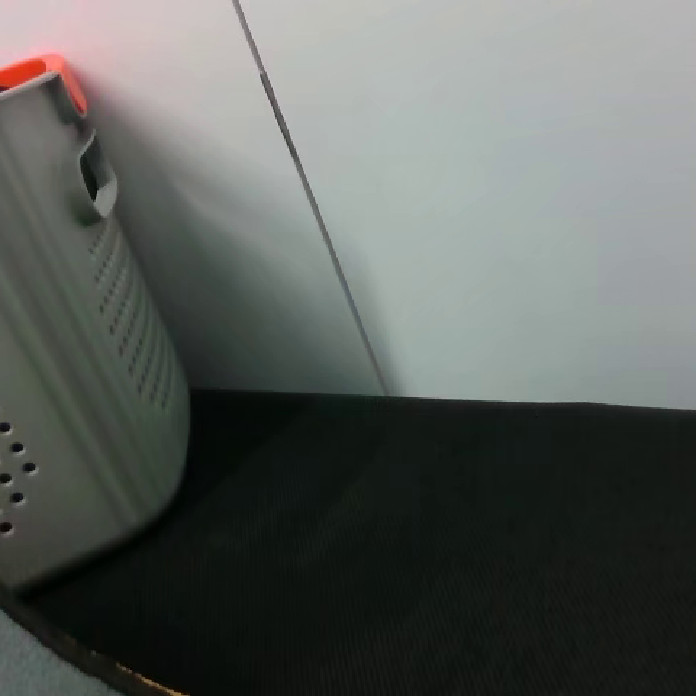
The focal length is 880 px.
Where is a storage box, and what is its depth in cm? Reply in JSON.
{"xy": [50, 334], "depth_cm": 37.1}
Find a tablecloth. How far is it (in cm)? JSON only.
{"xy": [528, 538], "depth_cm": 39.3}
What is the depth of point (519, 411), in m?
0.489
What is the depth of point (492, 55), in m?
0.407
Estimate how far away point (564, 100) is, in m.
0.405
